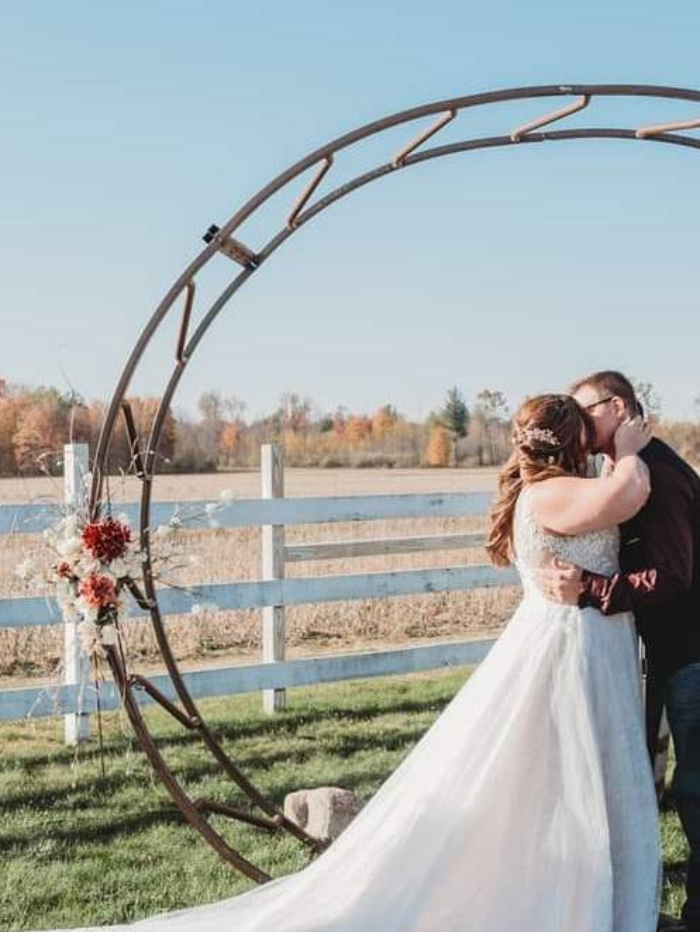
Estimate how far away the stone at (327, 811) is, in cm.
559.8
